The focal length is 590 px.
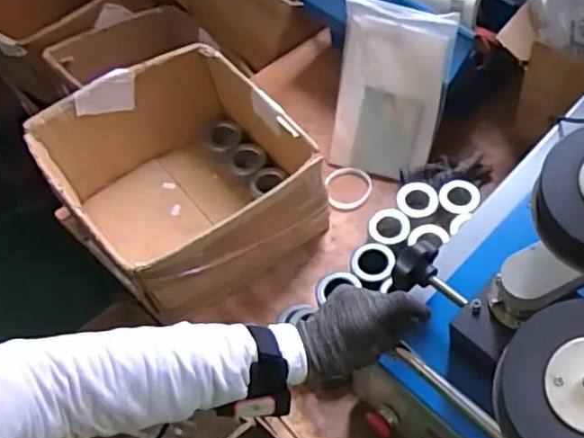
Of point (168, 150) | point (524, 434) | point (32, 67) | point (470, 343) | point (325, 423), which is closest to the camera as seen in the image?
point (524, 434)

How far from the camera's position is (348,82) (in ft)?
3.363

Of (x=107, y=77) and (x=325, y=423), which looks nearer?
(x=325, y=423)

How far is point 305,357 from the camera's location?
52.8 cm

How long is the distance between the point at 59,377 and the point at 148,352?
0.065 m

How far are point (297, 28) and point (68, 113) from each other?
1.588 feet

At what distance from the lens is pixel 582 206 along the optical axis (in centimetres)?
46.0

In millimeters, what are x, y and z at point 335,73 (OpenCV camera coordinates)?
(92, -280, 1191)

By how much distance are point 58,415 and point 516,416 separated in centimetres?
31.9

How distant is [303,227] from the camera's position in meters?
0.917

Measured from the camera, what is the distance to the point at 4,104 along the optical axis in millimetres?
1687

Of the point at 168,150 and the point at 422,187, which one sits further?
the point at 168,150

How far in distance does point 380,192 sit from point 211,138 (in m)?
0.302

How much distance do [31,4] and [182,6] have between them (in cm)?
28.1

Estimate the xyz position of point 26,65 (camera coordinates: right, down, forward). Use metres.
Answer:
(-0.512, -0.296, 1.330)

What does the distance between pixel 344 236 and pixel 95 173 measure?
418 mm

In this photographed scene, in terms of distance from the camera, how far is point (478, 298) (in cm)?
59.4

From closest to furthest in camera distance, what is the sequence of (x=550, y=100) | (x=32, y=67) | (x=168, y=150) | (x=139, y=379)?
(x=139, y=379), (x=550, y=100), (x=168, y=150), (x=32, y=67)

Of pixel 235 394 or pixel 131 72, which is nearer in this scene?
pixel 235 394

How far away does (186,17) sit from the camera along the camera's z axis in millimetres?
1340

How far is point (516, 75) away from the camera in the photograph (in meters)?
1.014

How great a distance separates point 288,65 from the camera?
121.4cm

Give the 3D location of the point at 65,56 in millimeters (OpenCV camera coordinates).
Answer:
(-410, -296, 1241)
